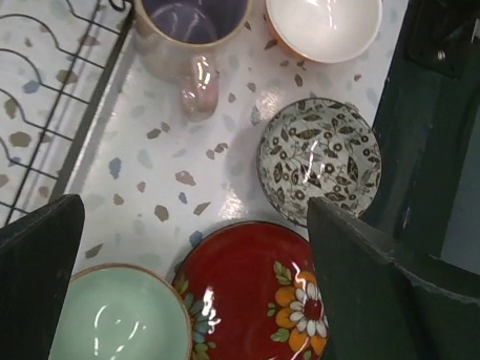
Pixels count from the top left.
To bring the pale green bowl seen at [124, 326] to the horizontal middle of the image, push it to the right.
Vertical direction in the photo, the pale green bowl seen at [124, 326] to the black-white patterned bowl seen at [318, 150]: up.
If the robot picked up the pale green bowl seen at [124, 326], it would carry it to the black-white patterned bowl seen at [318, 150] by moving it to the right in the frame.
